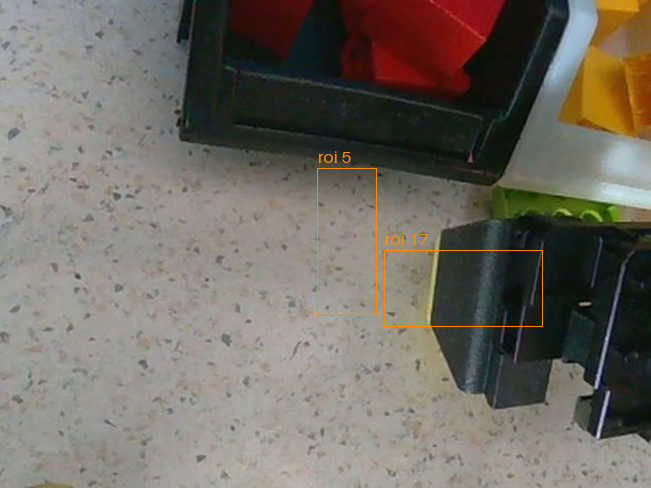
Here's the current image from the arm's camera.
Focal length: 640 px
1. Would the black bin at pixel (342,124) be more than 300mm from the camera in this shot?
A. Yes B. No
B
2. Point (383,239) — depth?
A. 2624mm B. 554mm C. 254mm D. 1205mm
C
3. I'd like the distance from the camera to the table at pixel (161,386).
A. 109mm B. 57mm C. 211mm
C
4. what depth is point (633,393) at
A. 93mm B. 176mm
B
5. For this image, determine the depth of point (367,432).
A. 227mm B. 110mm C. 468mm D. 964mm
A
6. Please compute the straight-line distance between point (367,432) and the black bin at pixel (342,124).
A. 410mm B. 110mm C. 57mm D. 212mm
B
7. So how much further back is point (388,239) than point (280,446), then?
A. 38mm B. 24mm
A
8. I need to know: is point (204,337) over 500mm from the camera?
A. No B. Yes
A
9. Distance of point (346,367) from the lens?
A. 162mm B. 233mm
B
